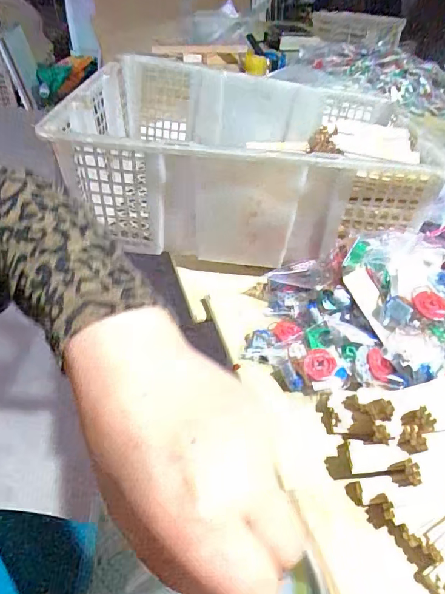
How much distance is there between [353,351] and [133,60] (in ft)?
1.89

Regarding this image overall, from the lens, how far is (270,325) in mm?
499

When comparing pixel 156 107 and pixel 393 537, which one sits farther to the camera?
pixel 156 107

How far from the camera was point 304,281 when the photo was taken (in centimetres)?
50.8

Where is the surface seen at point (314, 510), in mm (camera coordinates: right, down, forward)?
(78, 180, 362)

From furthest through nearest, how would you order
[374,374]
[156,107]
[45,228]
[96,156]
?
1. [156,107]
2. [96,156]
3. [374,374]
4. [45,228]

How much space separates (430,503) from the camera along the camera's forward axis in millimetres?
328

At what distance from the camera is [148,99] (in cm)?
77.3

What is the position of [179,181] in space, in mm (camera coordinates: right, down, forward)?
(-49, -134, 496)

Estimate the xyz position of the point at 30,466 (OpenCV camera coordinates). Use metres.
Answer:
(-0.504, 0.443, 1.131)

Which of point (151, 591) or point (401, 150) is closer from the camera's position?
point (151, 591)

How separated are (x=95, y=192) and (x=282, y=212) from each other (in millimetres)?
230

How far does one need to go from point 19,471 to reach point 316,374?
1.00 meters

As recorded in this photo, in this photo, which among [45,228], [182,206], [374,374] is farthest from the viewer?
[182,206]

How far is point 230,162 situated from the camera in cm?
46.6

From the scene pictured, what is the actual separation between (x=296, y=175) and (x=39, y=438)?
3.505 ft

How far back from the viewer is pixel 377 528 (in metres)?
0.34

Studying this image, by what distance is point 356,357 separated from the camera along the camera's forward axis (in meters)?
0.42

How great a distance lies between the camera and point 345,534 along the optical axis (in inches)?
13.67

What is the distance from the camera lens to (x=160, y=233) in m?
0.57

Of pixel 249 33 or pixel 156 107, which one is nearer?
pixel 156 107

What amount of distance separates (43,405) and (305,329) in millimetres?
1039

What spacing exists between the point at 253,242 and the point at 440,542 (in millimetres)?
368
